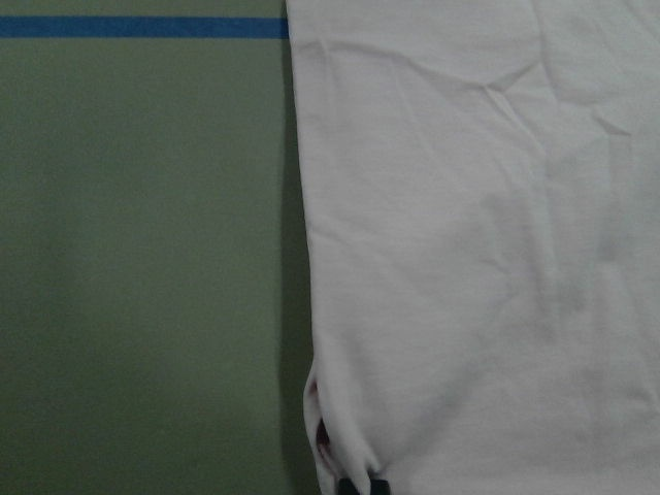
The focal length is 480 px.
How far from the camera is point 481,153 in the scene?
0.647 feet

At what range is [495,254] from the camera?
187 millimetres

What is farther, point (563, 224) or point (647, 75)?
point (647, 75)

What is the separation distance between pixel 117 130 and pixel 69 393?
9.8 centimetres

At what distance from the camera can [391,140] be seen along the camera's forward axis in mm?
195

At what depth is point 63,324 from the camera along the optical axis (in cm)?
16.7

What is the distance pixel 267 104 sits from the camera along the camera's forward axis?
195 millimetres

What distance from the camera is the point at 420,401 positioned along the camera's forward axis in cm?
16.5

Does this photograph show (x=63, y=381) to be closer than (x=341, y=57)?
Yes

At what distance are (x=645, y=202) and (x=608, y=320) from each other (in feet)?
0.18

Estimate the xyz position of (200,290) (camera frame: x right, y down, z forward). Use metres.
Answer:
(-0.047, 0.015, 0.175)

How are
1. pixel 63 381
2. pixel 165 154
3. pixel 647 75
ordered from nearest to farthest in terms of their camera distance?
pixel 63 381, pixel 165 154, pixel 647 75

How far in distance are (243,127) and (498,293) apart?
0.390 feet

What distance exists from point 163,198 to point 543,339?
154mm

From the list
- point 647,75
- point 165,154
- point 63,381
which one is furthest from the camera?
point 647,75

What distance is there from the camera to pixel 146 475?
15.9 cm

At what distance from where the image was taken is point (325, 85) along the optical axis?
7.75 inches

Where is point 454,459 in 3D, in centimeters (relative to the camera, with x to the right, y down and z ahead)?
(4.3, 7.3, 16.8)

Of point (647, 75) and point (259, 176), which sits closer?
point (259, 176)

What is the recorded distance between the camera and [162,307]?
172mm

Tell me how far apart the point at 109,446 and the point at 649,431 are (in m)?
0.19

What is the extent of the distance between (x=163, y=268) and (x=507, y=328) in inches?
5.12

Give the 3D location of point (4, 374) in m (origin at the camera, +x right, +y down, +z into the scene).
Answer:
(-0.110, 0.042, 0.162)
